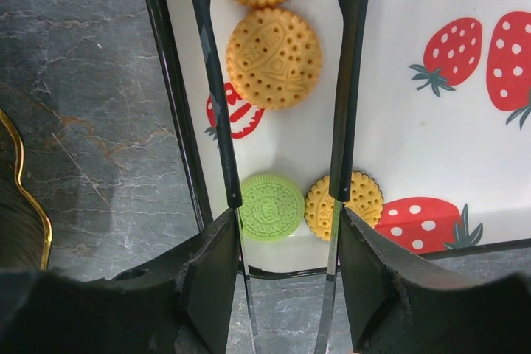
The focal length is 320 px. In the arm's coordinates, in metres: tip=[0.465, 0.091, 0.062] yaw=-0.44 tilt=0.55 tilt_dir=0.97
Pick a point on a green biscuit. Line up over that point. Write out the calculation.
Green biscuit: pixel (273, 202)
Going straight down, the gripper lands at: (283, 184)
Offset right in the image ~ -0.006 m
Offset up in the image ~ -0.011 m
Image right, in the arm's axes = (cos(yaw), sin(yaw)) = (cos(-0.44), sin(-0.44)) = (0.905, -0.426)
Image up, in the arm's axes = (-sin(yaw), cos(yaw)) = (0.426, 0.905)
Move = offset right * image right + offset up * image up = -0.006 * (0.905, -0.426) + (-0.011) * (0.426, 0.905) = (-0.010, -0.007) m
New position = tip + move = (0.465, 0.091) + (-0.010, -0.007) = (0.455, 0.084) m
Distance to move = sqrt((-0.010)**2 + (-0.007)**2) = 0.012 m
Lined up before moving (within 0.02 m)? 0.012 < 0.02, so yes
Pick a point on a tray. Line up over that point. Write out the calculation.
Tray: pixel (493, 184)
Going straight down, the gripper lands at: (283, 184)
Offset right in the image ~ 0.136 m
Offset up in the image ~ -0.008 m
Image right, in the arm's axes = (cos(yaw), sin(yaw)) = (cos(-0.44), sin(-0.44)) = (0.905, -0.426)
Image up, in the arm's axes = (-sin(yaw), cos(yaw)) = (0.426, 0.905)
Move = offset right * image right + offset up * image up = 0.136 * (0.905, -0.426) + (-0.008) * (0.426, 0.905) = (0.120, -0.065) m
New position = tip + move = (0.465, 0.091) + (0.120, -0.065) = (0.585, 0.026) m
Distance to move = sqrt(0.120**2 + (-0.065)**2) = 0.136 m
Lined up before moving (within 0.02 m)? 0.136 >= 0.02, so no
